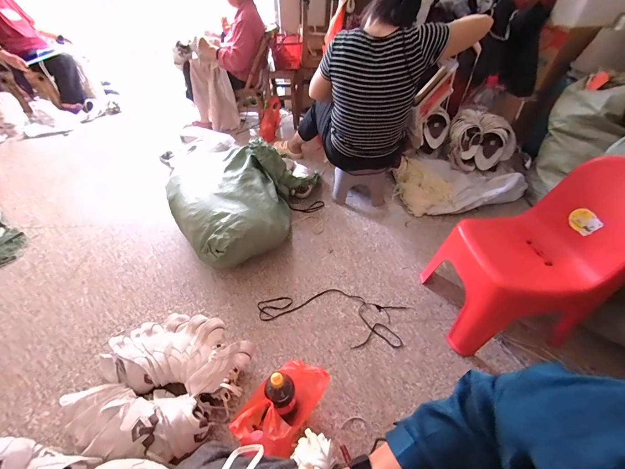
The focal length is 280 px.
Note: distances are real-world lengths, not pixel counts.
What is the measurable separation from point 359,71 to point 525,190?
1.16 meters

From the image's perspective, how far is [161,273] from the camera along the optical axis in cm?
115.6

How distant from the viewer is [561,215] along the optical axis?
847 millimetres

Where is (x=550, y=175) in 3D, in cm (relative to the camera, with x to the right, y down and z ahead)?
(119.7, -29.7, 140.0)

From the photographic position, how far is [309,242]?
1.29 metres

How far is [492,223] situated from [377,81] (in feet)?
2.18

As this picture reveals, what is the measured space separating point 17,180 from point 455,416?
2.25 meters

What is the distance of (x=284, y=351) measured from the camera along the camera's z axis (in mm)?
945

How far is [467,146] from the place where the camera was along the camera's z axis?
1603mm

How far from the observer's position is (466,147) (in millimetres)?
1595

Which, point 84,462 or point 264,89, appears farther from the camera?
point 264,89

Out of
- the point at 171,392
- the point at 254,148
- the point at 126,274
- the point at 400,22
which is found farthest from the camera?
the point at 254,148

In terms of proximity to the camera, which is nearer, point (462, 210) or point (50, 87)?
point (462, 210)

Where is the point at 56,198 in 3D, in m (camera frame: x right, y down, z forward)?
(-1.324, -0.188, 1.439)

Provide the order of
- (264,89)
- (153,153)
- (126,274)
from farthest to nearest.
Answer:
(264,89) → (153,153) → (126,274)

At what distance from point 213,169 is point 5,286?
89.1 centimetres

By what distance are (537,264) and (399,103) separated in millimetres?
739

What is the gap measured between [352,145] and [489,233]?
0.64 meters

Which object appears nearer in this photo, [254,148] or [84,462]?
[84,462]

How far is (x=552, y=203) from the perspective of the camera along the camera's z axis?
854 mm

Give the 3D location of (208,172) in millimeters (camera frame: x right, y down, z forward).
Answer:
(-450, -268, 1207)

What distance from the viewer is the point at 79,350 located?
0.91 meters

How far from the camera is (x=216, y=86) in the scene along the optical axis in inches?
73.33
